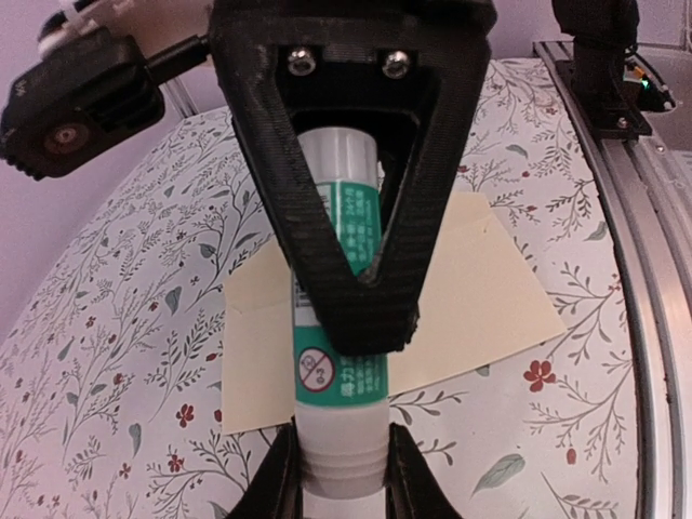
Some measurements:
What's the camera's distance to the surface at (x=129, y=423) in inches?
about 9.1 inches
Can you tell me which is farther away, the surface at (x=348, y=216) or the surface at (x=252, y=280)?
the surface at (x=252, y=280)
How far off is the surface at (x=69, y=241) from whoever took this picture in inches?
about 20.5 inches
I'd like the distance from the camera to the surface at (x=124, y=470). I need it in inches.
about 8.0 inches
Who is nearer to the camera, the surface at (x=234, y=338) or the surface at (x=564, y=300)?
the surface at (x=564, y=300)
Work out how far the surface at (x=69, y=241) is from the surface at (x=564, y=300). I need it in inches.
about 27.2 inches
